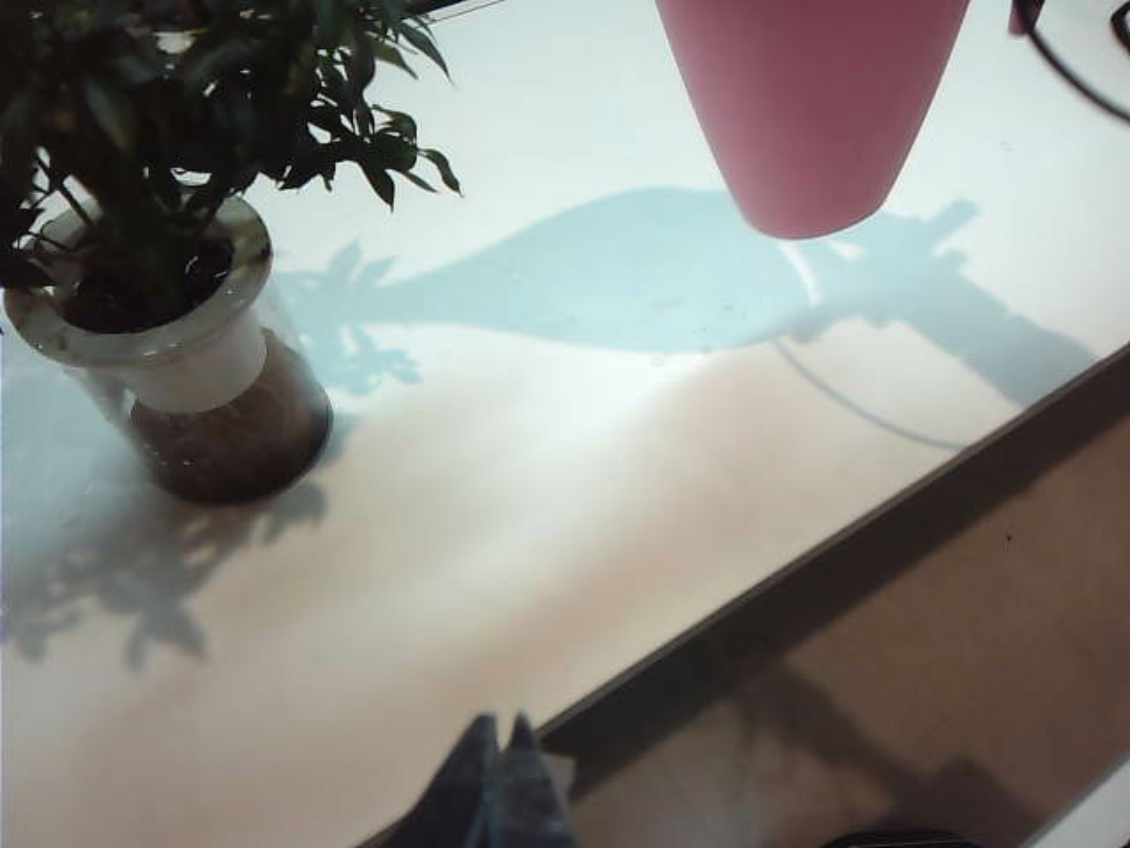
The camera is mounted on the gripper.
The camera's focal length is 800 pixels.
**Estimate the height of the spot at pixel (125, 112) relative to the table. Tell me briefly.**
Its height is 8.8 inches.

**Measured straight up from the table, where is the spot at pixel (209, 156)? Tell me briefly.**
It's 7.6 inches up.

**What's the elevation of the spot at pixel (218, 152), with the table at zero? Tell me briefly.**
It's 7.7 inches up.

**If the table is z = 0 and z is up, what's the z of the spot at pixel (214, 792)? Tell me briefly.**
It's 0.0 inches up.

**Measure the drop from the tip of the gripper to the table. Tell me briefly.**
I'd estimate 12.0 inches.

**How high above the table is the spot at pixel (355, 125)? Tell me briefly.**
It's 7.2 inches up.

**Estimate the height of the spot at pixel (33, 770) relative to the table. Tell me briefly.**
It's 0.0 inches up.

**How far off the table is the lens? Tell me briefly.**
The camera is at 15.9 inches.

